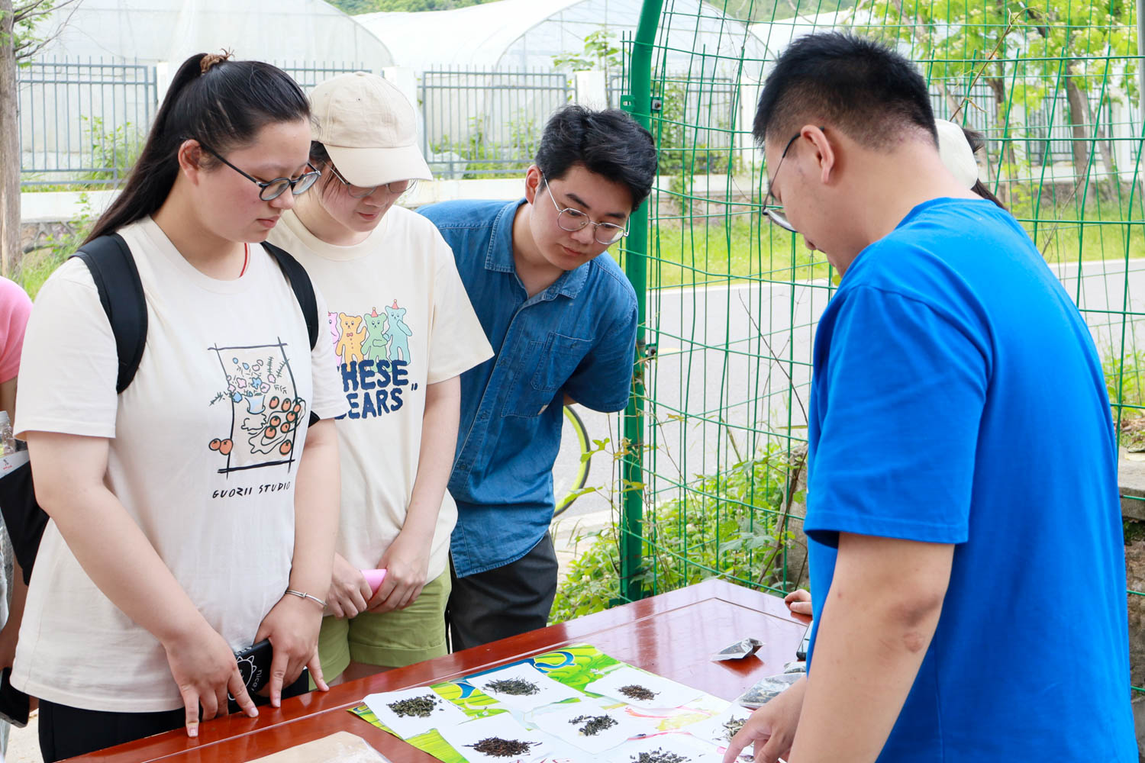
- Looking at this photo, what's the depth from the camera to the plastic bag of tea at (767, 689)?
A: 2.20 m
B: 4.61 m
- A: 2.20 m
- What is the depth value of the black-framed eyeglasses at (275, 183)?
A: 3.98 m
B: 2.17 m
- B: 2.17 m
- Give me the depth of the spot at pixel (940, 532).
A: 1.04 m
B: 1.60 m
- B: 1.60 m
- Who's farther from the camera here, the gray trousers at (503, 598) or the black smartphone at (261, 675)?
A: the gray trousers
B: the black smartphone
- A: the gray trousers
